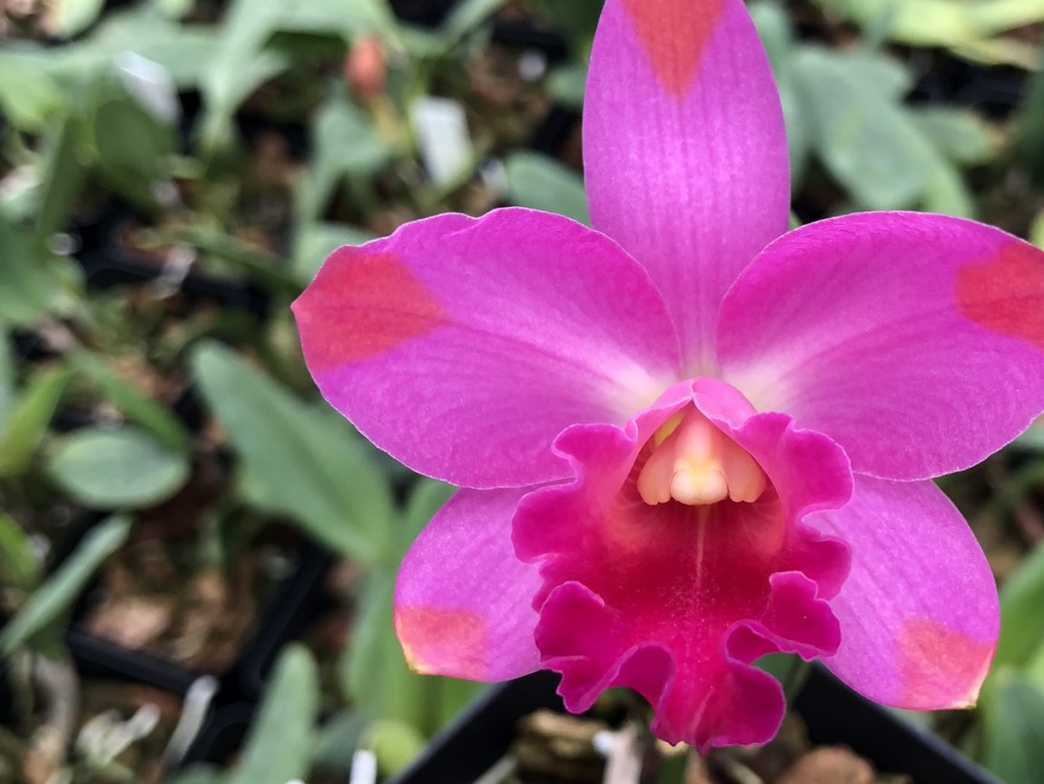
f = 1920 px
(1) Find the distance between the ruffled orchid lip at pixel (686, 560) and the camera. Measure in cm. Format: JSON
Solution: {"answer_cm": 20.5}
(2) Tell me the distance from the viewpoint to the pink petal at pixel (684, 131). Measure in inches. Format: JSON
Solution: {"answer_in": 7.9}
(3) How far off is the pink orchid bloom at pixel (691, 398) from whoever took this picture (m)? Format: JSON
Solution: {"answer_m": 0.199}
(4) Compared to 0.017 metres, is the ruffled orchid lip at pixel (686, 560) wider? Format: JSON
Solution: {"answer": true}
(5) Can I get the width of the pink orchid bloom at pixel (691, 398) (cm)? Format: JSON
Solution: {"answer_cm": 7.0}
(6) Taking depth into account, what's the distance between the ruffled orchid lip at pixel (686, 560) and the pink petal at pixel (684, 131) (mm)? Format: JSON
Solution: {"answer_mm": 45}
